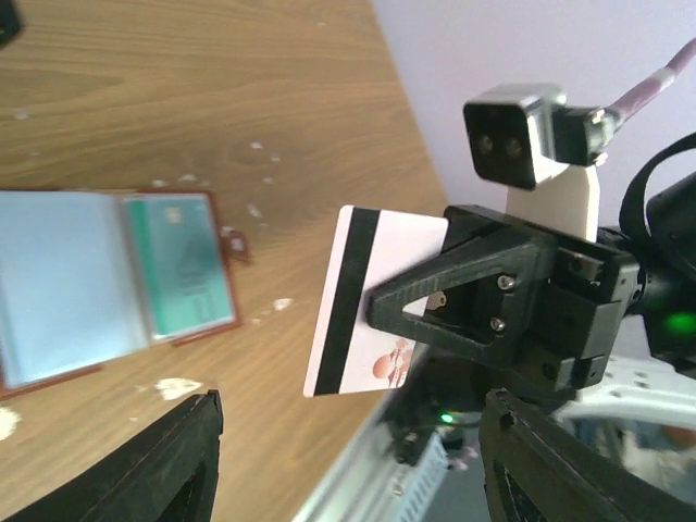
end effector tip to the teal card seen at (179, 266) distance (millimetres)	217
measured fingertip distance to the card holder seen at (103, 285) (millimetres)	200
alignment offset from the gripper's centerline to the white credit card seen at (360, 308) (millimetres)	5 right and 22 down
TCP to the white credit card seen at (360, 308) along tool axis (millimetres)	84
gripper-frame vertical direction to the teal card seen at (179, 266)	down
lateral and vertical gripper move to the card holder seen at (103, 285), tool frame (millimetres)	138 left and 41 down
